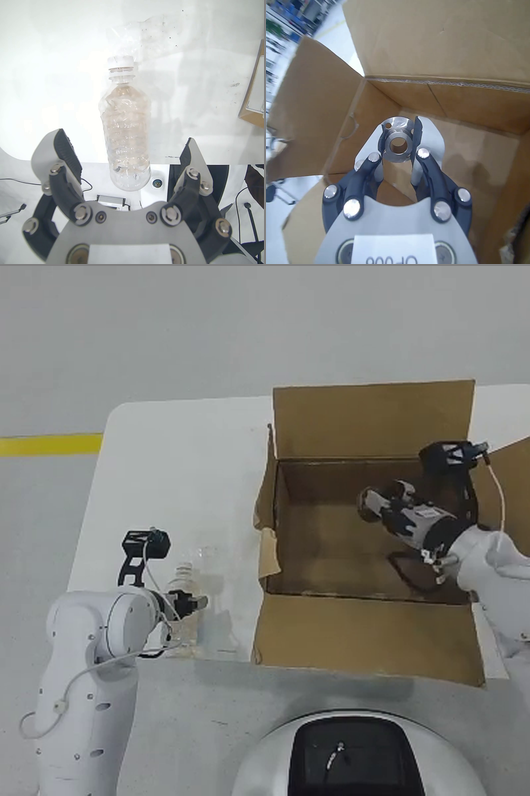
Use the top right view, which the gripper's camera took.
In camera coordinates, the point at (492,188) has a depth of 215 mm.
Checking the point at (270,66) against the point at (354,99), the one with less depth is the point at (354,99).
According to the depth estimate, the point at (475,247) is 210 mm from the camera.
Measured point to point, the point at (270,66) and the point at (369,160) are 7333 mm apart.
